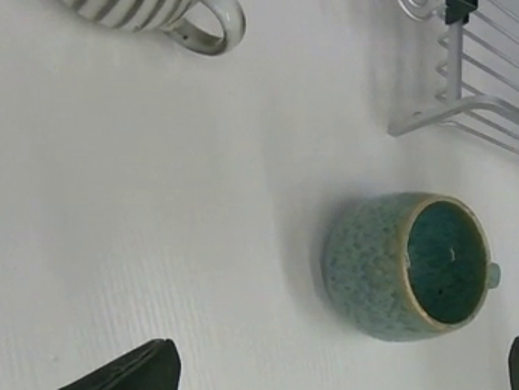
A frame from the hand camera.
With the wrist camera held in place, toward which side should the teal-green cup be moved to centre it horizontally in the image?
left
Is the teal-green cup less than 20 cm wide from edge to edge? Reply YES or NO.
YES
